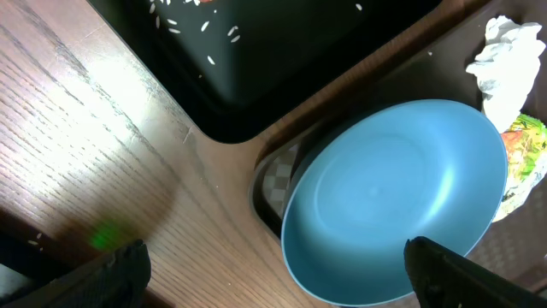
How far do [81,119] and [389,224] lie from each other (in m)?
0.288

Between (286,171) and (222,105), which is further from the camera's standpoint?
(286,171)

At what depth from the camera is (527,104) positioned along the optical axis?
0.888 feet

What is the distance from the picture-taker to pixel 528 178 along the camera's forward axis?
26.7 cm

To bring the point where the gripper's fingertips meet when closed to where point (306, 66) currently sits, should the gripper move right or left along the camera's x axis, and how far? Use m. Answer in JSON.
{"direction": "right", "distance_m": 0.024}

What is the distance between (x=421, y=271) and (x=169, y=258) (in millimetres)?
236

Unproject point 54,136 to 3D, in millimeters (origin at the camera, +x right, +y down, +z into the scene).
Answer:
(-157, -13, 195)

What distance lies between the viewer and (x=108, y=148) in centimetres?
20.7

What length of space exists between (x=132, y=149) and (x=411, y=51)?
0.234 meters

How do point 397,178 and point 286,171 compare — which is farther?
point 397,178

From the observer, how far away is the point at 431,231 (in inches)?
11.13

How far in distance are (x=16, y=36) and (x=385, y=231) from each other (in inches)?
13.17

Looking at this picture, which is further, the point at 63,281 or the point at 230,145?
the point at 230,145

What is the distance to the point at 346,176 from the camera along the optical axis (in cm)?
25.6

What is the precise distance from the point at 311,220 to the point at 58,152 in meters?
0.213

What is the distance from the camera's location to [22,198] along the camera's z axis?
0.209 m

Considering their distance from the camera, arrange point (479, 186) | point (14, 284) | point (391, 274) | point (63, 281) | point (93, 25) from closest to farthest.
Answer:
point (63, 281) → point (93, 25) → point (14, 284) → point (479, 186) → point (391, 274)

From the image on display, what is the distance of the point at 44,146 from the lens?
197 mm

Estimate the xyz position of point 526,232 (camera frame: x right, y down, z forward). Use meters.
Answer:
(0.328, 0.102, 0.359)

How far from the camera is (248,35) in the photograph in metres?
0.193

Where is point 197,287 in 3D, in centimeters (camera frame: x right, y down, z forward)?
(-7.9, 13.6, 28.2)

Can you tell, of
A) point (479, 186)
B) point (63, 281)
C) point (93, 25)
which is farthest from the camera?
point (479, 186)

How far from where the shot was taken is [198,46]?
189 millimetres

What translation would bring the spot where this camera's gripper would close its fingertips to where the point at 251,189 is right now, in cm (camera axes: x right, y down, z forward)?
(-1.9, -0.4, 13.9)

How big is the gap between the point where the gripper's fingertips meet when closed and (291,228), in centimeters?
14.1

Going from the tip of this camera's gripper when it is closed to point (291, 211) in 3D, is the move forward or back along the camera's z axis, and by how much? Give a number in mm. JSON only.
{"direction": "forward", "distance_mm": 132}

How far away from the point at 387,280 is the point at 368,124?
0.533 ft
